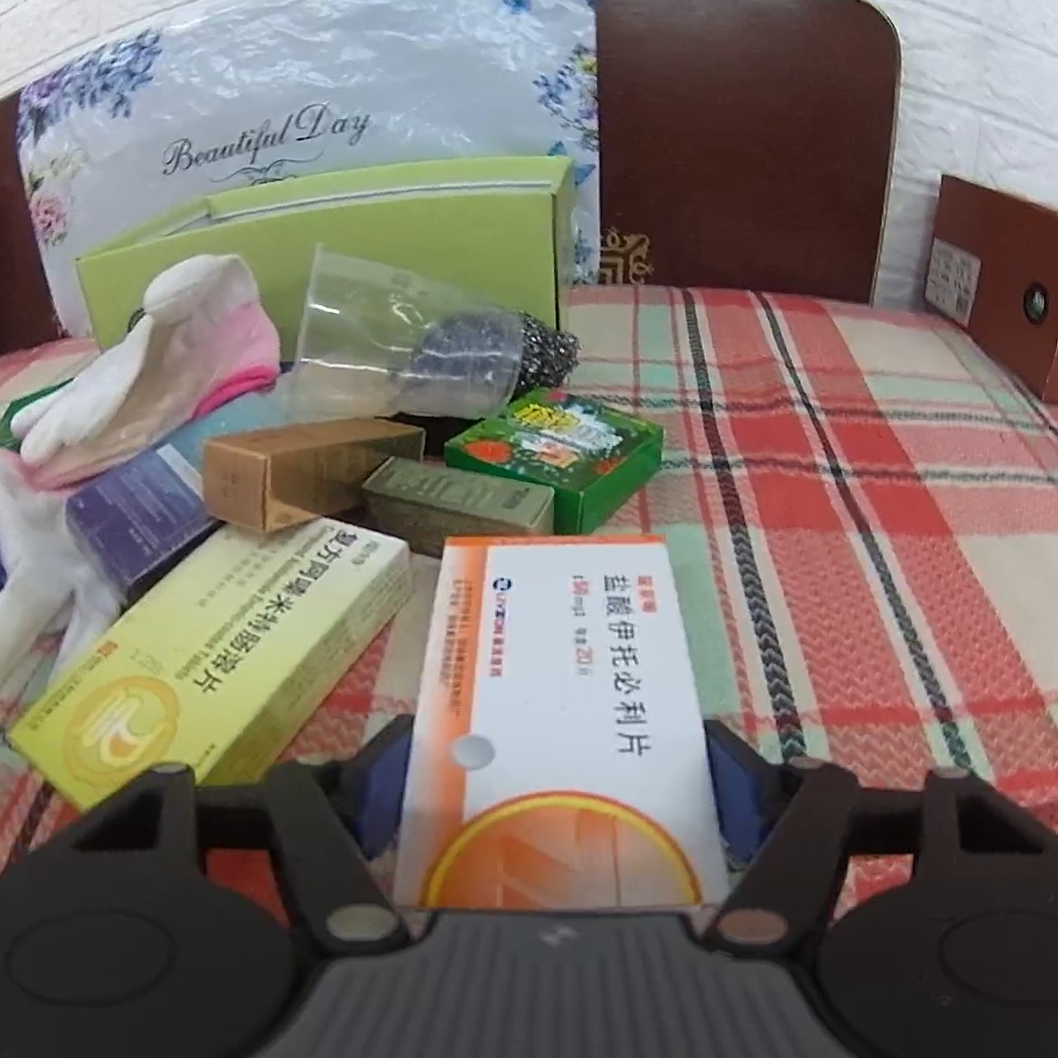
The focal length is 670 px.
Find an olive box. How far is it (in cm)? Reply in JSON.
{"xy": [456, 509], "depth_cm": 20.5}
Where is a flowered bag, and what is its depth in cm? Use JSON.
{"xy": [268, 106], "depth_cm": 35.7}
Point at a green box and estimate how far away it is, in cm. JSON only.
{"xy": [555, 455], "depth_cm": 23.3}
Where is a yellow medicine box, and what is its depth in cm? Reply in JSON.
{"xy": [223, 662], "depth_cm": 15.8}
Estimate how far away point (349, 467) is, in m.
0.212
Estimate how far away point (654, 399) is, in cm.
30.5
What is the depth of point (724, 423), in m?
0.289
